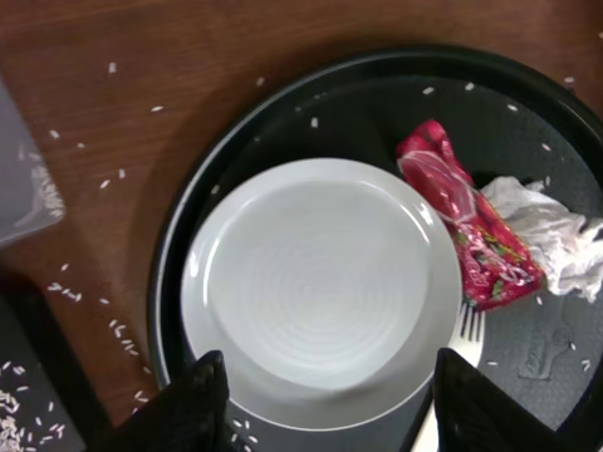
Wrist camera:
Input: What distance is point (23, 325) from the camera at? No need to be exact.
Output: Approximately 26cm.
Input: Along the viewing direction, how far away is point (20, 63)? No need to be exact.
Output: Approximately 28cm.
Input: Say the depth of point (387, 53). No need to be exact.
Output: Approximately 26cm.
